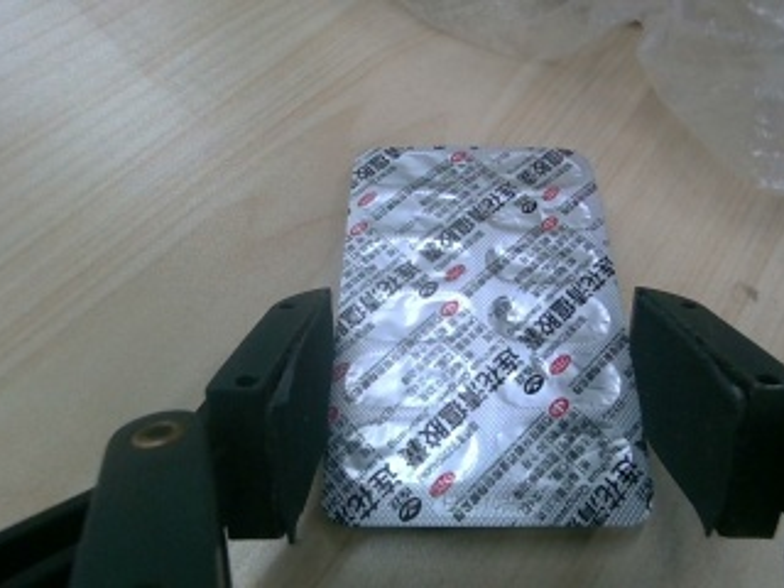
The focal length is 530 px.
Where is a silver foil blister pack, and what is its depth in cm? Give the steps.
Location: (486, 434)
Endpoints: (336, 336), (625, 336)
Size in pixels = 625 - 336 = 289 px
Actual size ≈ 4.9 cm
Distance from the camera = focal length × actual size / size in pixels = 530 × 4.9 / 289 = 9.0 cm
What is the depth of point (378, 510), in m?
0.087
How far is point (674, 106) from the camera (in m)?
0.137
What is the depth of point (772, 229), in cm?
13.2
